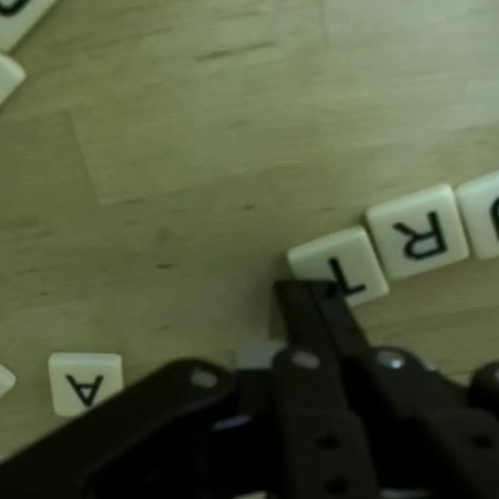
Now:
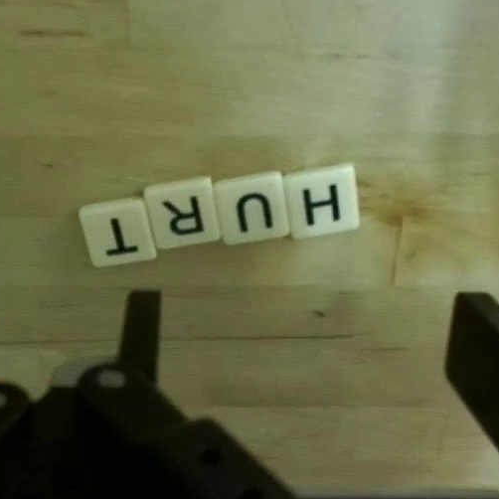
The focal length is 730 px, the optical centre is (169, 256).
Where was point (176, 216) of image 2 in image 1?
[411, 238]
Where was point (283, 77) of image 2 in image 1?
out of view
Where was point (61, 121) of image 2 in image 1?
[256, 153]
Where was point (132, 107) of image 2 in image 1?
[342, 118]
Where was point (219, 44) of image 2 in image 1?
[445, 16]
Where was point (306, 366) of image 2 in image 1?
out of view
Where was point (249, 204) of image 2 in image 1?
out of view
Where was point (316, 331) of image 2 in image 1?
out of view
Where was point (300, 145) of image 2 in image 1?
out of view
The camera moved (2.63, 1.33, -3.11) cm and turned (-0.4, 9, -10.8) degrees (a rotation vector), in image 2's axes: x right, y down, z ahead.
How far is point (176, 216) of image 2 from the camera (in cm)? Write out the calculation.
In image 1: (411, 238)
Lens distortion: small
Corrected for the turn = (411, 238) rotated by (0.4, -9, 10.8) degrees = (289, 267)
Parallax in x = 289 - 176 = 113 px
Pixels from centre = 289 - 169 = 120 px
Depth = (focal length × move right - pixels from centre × move ahead) / parallax = (730 × 2.63 - 120 × (-3.11)) / 113 = (1919.9 - (-373.2)) / 113 = 2293.1 / 113 = 20.3 cm
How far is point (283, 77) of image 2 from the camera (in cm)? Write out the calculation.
In image 1: out of view, so can't triangulate
Depth ≈ 18.2 cm
